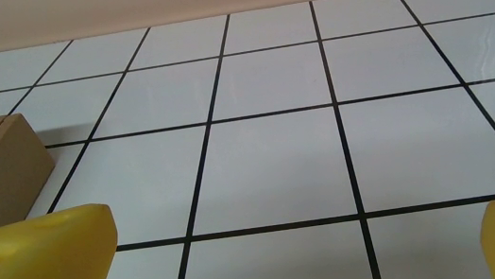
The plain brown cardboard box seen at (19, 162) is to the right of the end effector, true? nope
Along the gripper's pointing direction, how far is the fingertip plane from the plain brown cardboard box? 12.7 cm
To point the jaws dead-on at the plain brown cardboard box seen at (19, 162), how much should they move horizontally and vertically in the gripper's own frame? 18.1 cm left, 8.2 cm down
